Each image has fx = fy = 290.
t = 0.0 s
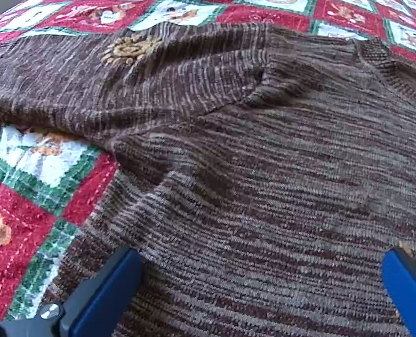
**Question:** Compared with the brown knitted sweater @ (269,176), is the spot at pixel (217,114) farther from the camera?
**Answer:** yes

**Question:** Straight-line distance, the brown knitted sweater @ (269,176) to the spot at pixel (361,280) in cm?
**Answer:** 7

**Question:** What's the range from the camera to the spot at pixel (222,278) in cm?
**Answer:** 11

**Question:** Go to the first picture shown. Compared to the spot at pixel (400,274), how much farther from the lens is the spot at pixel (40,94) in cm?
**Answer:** 11

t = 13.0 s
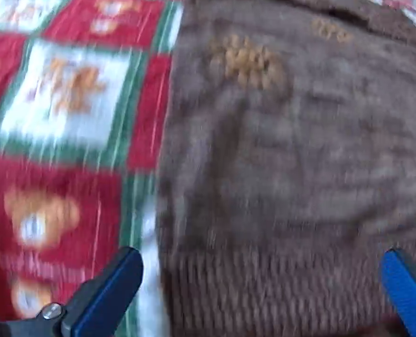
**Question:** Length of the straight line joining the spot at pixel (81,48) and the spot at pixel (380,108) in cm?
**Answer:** 23

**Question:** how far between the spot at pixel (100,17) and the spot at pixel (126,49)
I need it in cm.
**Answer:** 6

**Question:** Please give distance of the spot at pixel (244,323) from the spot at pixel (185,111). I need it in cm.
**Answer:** 11

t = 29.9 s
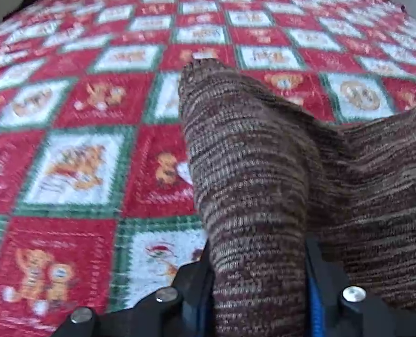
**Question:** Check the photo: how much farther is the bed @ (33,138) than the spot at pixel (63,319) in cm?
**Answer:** 11

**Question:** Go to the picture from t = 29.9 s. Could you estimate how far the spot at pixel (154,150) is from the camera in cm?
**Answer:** 23

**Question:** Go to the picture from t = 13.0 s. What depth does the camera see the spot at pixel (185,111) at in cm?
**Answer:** 15

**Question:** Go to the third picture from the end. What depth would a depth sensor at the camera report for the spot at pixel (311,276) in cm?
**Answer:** 10

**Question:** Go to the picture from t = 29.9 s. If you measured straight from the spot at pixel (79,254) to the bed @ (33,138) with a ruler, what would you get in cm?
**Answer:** 14

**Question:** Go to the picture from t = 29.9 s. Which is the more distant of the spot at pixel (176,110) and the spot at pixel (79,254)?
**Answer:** spot at pixel (176,110)

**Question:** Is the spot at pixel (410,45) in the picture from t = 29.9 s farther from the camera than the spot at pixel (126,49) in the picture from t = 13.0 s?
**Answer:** yes

